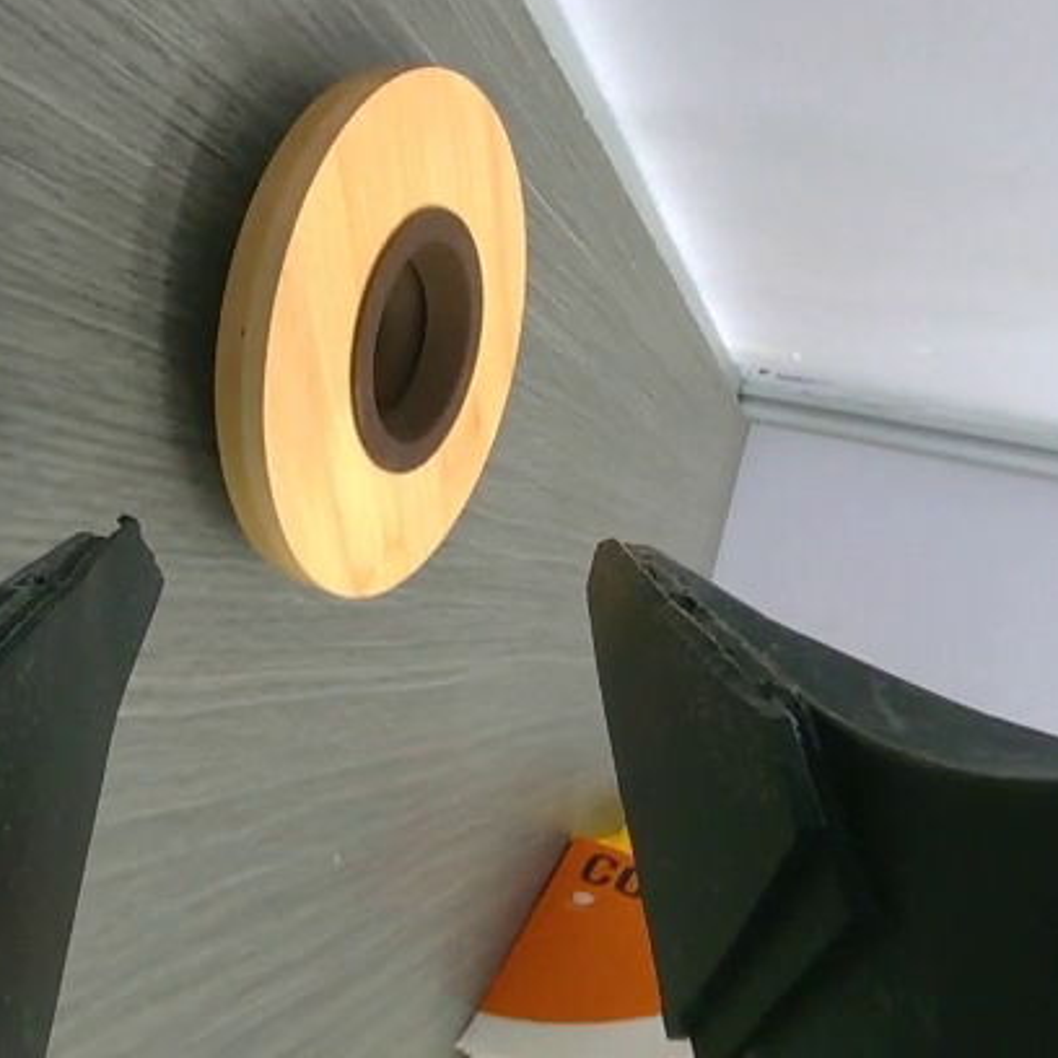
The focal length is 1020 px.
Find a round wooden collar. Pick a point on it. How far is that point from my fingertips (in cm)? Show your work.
Where the fingertips would meet: at (365, 566), depth ≈ 14.9 cm
Round wooden collar: at (372, 320), depth ≈ 21.2 cm
Ahead = object depth - fingertip depth = 21.2 - 14.9 = 6.3 cm
Right of the fingertips ≈ 0.0 cm
Down from the fingertips ≈ -4.3 cm
Total distance = sqrt(ahead^2 + right^2 + down^2) = sqrt(6.3^2 + 0.0^2 + (-4.3)^2) = 7.6 cm
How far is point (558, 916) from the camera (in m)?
0.530
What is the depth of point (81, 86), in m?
0.168
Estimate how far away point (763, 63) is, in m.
0.370
